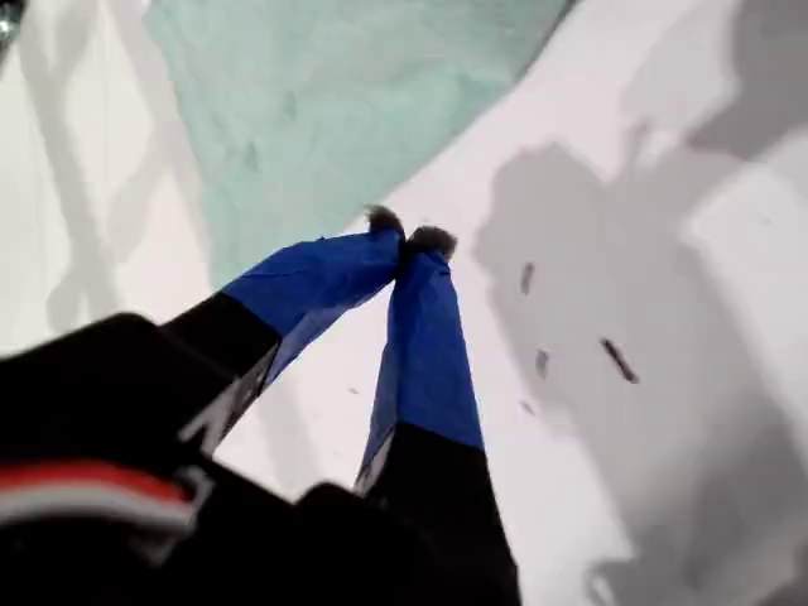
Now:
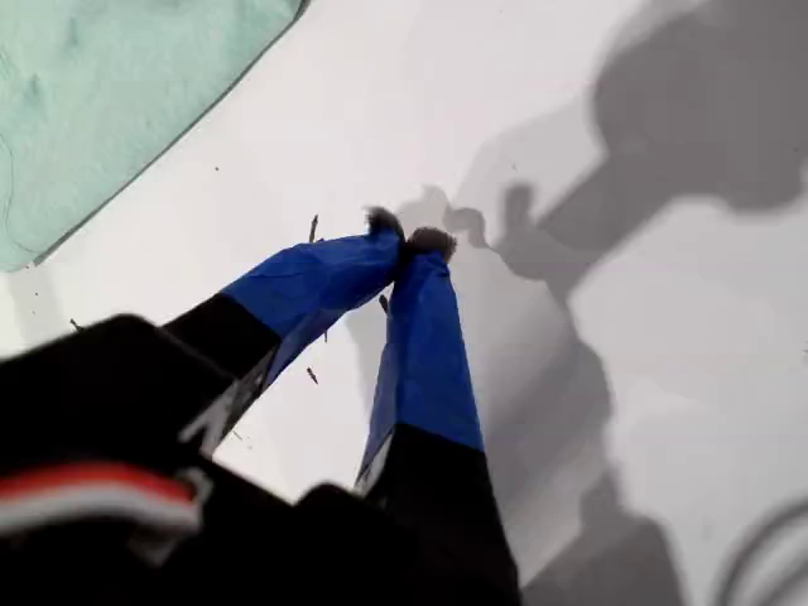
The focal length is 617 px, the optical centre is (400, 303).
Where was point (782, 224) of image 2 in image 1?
out of view
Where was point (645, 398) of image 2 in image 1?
out of view
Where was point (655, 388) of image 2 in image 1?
out of view
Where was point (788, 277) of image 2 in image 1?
out of view
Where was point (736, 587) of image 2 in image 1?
out of view
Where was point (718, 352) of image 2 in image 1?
out of view
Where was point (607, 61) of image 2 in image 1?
out of view
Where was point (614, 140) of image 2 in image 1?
out of view
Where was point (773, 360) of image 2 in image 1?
out of view
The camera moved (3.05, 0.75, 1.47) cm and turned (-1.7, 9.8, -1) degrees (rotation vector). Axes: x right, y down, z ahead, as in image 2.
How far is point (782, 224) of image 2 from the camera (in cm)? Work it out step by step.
Same point in image 1: out of view, so can't triangulate
Depth: about 12.9 cm
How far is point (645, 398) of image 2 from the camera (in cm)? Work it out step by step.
Same point in image 1: out of view, so can't triangulate
Depth: about 14.7 cm
